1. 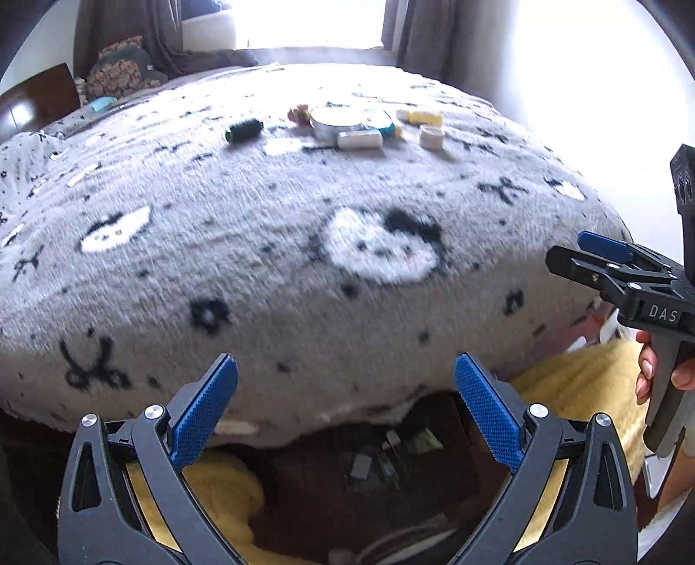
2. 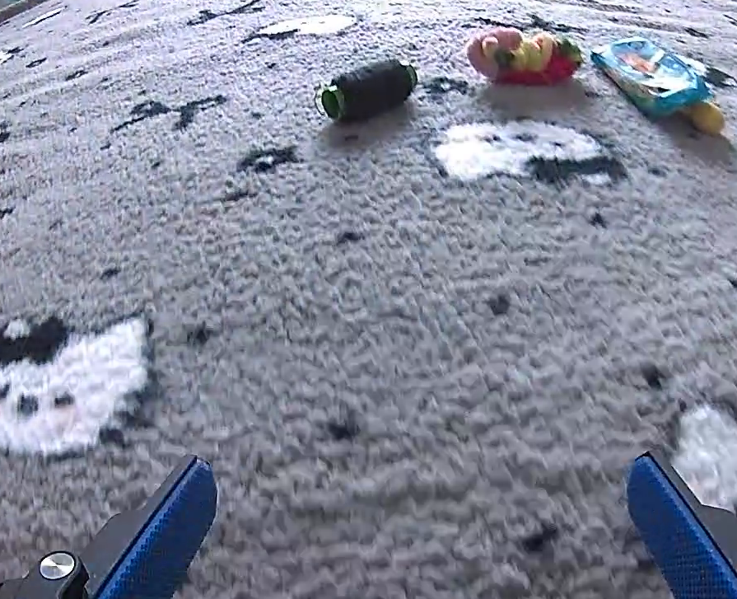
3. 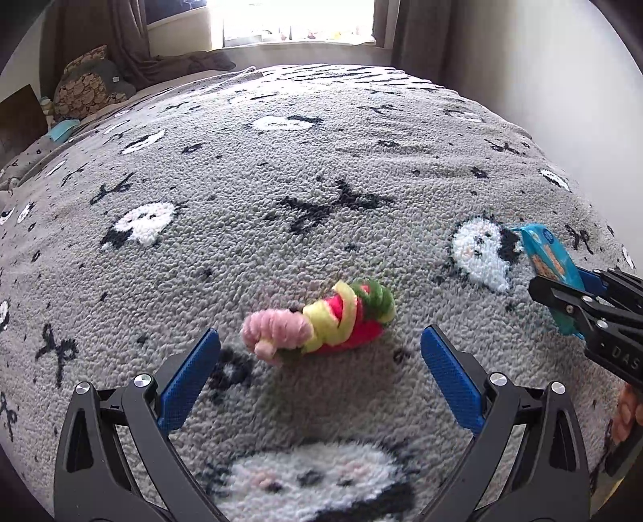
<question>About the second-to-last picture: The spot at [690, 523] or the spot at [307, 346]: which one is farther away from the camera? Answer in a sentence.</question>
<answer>Between the spot at [690, 523] and the spot at [307, 346], the more distant from the lens is the spot at [307, 346].</answer>
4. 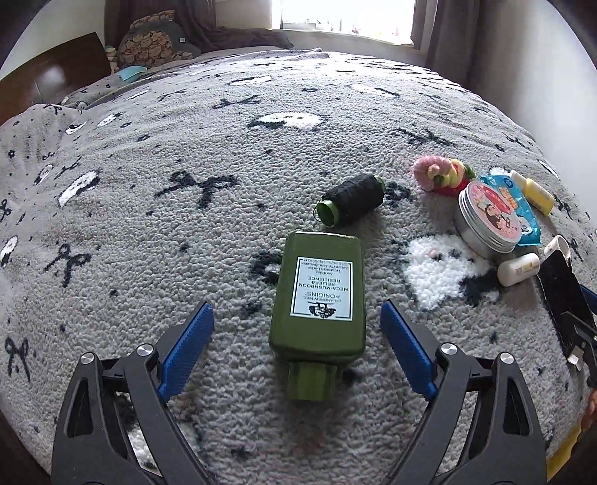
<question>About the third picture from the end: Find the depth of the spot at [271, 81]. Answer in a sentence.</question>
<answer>The image puts the spot at [271, 81] at a depth of 12.4 in.</answer>
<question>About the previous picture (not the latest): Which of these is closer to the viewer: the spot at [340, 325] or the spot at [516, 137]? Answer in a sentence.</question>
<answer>Comparing how far the spot at [340, 325] and the spot at [516, 137] are from the camera, the nearer is the spot at [340, 325].</answer>
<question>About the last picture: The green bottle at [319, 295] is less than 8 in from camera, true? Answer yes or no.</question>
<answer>yes</answer>
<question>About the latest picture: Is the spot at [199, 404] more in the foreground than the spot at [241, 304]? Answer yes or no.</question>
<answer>yes</answer>
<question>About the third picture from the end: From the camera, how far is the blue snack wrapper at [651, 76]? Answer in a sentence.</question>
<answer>Seen from the camera, the blue snack wrapper at [651, 76] lies at a depth of 10.6 in.</answer>
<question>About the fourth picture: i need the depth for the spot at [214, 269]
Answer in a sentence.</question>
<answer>In camera coordinates, the spot at [214, 269] has a depth of 5.3 in.</answer>
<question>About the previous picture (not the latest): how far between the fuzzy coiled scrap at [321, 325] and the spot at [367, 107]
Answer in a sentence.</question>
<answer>As the crow flies, the fuzzy coiled scrap at [321, 325] to the spot at [367, 107] is 15.4 in.</answer>
